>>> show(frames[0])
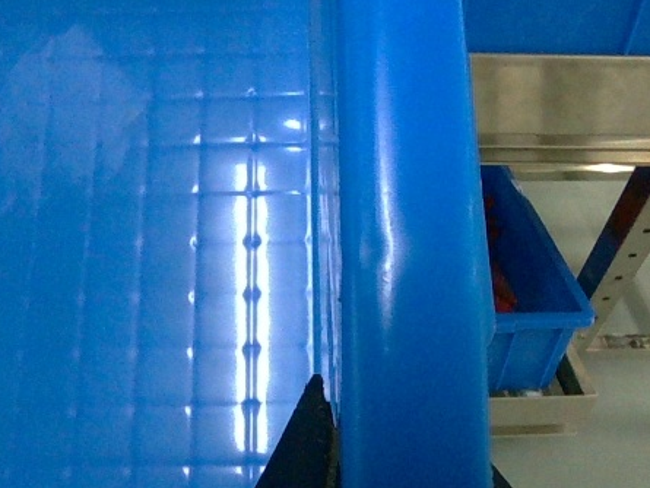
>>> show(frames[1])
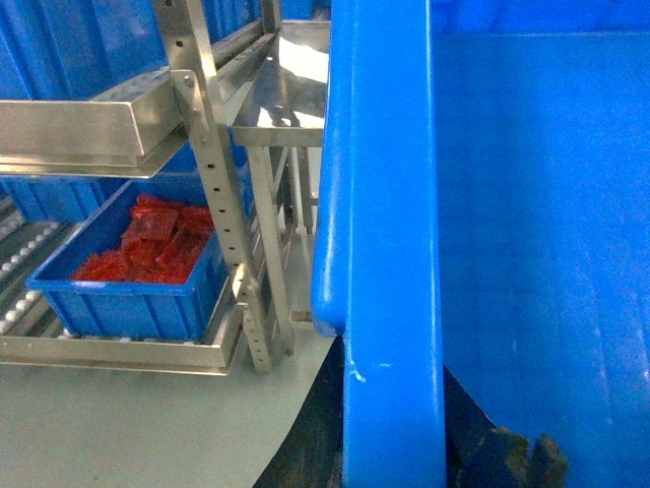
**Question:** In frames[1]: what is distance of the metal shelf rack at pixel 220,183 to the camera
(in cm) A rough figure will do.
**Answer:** 74 centimetres

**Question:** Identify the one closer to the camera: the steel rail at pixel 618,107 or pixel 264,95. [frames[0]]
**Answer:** pixel 264,95

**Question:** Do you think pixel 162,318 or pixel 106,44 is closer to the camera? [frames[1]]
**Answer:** pixel 106,44

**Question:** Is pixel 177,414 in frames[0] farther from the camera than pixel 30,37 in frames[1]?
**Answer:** no

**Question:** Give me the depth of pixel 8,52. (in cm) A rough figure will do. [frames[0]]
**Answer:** 25 centimetres

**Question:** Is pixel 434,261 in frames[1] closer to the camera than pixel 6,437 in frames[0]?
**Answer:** yes

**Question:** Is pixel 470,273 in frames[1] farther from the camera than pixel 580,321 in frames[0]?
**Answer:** no

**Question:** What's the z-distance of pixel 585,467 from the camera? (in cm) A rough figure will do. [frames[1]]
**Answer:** 20 centimetres

